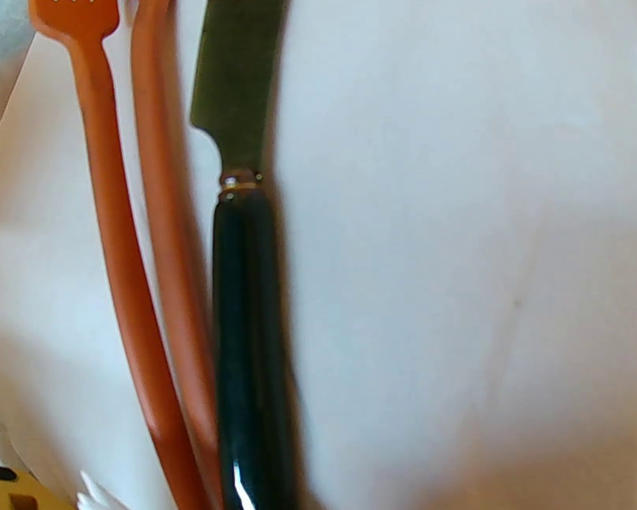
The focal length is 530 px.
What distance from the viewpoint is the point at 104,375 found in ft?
0.39

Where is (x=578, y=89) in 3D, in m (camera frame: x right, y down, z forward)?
(0.034, -0.023, 0.061)

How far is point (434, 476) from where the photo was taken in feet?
0.25

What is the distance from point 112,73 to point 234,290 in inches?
2.55

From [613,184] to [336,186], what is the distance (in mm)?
41

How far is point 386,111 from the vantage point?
7.6 cm

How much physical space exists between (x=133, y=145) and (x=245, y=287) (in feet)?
0.15

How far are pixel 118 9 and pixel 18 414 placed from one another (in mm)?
132

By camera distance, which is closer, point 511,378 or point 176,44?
point 511,378

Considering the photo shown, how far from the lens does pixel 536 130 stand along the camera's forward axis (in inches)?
2.55

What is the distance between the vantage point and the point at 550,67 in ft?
0.21

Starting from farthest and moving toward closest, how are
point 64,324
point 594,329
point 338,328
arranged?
point 64,324 > point 338,328 > point 594,329

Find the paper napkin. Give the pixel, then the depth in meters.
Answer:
[519, 208], 0.067 meters

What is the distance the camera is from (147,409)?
0.10 m

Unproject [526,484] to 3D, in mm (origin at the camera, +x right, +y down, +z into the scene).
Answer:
(30, 33, 67)

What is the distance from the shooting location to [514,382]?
0.223ft

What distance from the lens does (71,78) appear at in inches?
4.83

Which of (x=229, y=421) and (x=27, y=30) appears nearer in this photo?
(x=229, y=421)
